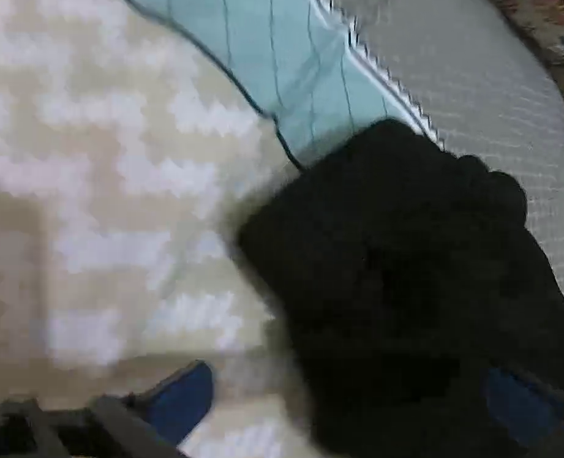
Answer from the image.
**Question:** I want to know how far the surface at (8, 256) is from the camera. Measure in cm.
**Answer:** Around 12.5 centimetres

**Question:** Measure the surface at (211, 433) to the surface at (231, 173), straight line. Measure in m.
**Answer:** Around 0.099 metres

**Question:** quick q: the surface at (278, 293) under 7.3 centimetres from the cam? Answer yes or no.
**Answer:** No

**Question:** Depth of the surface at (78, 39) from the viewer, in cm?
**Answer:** Around 15.6 centimetres

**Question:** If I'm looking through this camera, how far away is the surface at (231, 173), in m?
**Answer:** Around 0.180 metres

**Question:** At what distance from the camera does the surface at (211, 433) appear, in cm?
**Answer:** Around 15.4 centimetres

